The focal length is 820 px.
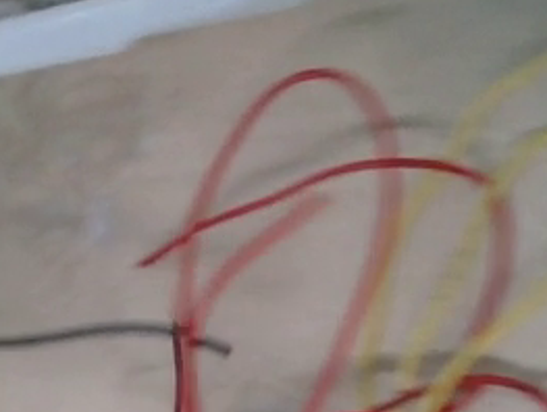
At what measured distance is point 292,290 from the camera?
1.013 ft

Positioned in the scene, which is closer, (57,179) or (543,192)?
(543,192)

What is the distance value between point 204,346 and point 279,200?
64 mm

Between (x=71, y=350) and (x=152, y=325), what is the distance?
4.2cm

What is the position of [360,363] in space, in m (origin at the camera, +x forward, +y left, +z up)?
(0.296, -0.030, -0.056)

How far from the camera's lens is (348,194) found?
30.5 cm

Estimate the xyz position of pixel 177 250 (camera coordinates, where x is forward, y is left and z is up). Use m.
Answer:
(0.330, 0.039, -0.018)

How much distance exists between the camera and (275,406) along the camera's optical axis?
30.6cm

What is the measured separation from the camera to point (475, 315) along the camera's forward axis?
11.17 inches

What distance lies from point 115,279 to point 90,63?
0.097 m

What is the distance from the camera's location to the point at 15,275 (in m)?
0.361

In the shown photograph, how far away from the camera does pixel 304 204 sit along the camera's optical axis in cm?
31.1

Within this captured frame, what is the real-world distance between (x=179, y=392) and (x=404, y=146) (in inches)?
4.99

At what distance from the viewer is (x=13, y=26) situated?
23.8 cm

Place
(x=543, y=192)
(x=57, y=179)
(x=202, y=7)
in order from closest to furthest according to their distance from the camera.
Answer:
(x=202, y=7)
(x=543, y=192)
(x=57, y=179)

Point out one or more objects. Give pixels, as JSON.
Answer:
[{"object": "black cable", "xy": [19, 342]}]

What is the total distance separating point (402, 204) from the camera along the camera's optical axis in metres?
0.297

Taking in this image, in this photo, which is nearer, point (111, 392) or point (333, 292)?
point (333, 292)
